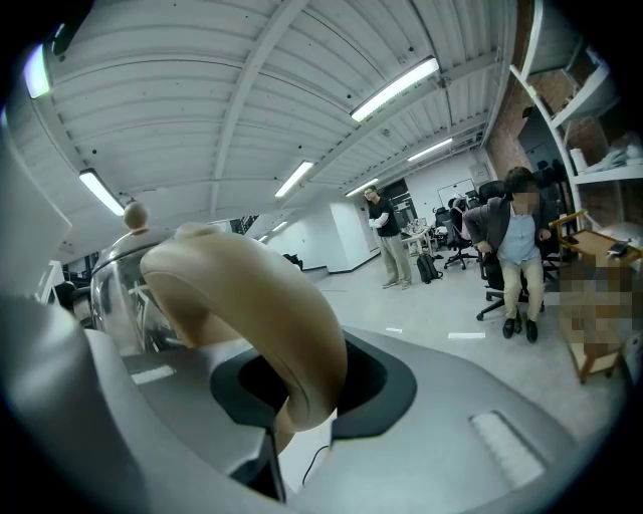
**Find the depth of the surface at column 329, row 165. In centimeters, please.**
about 285 cm

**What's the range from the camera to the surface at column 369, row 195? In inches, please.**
about 88 in

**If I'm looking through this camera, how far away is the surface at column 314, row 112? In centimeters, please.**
about 164 cm

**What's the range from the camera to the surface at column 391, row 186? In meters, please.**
about 4.67 m

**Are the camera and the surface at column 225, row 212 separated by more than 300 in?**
no

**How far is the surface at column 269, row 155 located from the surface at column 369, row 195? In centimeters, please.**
about 181 cm

